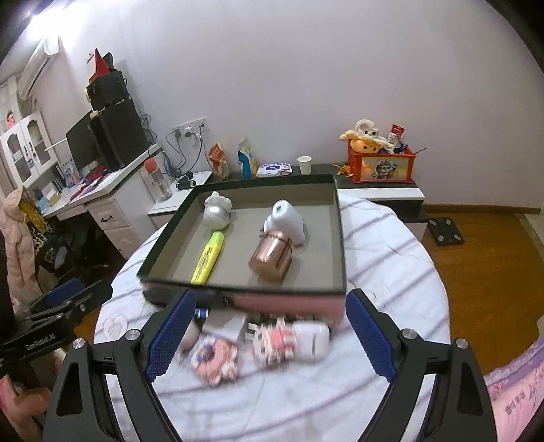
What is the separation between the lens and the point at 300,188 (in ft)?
1.257

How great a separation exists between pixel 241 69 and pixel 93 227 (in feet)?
5.341

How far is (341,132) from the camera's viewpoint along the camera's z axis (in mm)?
1053

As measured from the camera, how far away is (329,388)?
6.24 inches

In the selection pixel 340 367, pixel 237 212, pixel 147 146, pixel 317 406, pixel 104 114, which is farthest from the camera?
pixel 147 146

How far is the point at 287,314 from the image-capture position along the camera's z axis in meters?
0.228

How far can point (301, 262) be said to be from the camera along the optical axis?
29.1 cm

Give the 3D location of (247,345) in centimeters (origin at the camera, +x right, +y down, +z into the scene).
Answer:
(-2.8, 14.4, 21.5)

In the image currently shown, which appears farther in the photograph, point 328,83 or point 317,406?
point 328,83

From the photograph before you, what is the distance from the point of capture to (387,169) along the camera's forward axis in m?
0.902

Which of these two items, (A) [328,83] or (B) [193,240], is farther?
(A) [328,83]

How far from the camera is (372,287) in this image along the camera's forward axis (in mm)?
239

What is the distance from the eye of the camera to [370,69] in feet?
2.602

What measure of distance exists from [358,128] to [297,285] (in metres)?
0.845

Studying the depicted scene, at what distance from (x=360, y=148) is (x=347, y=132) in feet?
0.299

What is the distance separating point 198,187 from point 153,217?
857 millimetres

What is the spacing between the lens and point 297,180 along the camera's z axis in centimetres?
37.7

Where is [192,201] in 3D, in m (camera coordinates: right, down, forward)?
(-0.159, -0.040, 0.406)

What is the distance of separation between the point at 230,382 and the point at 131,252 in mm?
1232

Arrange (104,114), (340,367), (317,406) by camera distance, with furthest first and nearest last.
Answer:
1. (104,114)
2. (340,367)
3. (317,406)

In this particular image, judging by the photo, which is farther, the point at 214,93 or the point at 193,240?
the point at 214,93

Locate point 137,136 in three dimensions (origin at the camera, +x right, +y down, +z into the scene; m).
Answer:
(-0.794, -0.519, 1.012)

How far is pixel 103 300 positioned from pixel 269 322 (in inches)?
6.96
